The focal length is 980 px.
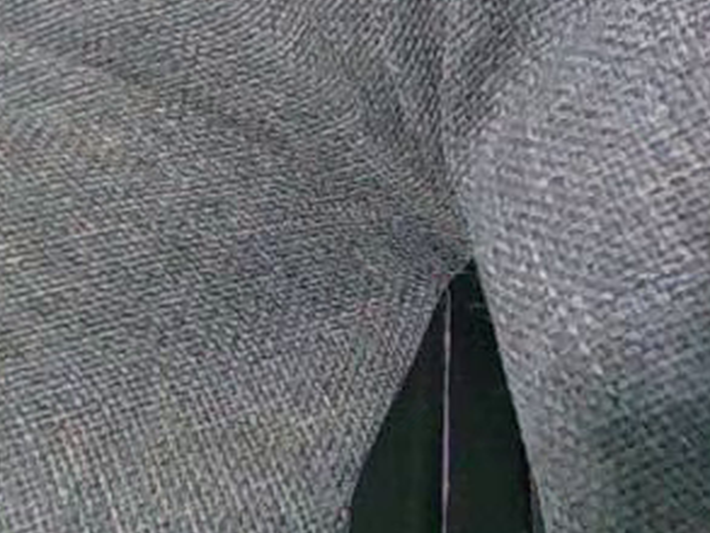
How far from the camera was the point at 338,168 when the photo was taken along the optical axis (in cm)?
10.4

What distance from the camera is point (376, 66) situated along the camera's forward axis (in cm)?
9.7

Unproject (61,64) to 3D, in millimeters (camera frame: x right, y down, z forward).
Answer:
(-32, -23, 111)

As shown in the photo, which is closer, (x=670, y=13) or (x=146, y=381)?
(x=670, y=13)

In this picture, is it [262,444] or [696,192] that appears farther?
[262,444]

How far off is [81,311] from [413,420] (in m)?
0.038

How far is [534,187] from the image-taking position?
0.220 ft

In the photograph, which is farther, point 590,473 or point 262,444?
point 262,444

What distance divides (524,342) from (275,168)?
0.047 meters

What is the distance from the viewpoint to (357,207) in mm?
105

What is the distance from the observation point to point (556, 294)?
2.51 inches

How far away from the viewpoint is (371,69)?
98 millimetres

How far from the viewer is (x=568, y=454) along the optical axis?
0.209ft

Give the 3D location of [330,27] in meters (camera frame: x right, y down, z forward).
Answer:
(-0.002, -0.024, 0.099)

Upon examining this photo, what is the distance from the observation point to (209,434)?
0.094 meters

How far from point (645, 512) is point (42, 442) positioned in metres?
0.055

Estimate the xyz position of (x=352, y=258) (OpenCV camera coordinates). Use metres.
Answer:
(0.000, -0.001, 0.104)

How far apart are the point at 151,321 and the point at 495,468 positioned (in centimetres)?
4.2

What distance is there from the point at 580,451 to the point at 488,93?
0.028 m

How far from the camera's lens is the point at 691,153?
58 mm

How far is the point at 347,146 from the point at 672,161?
0.161 feet
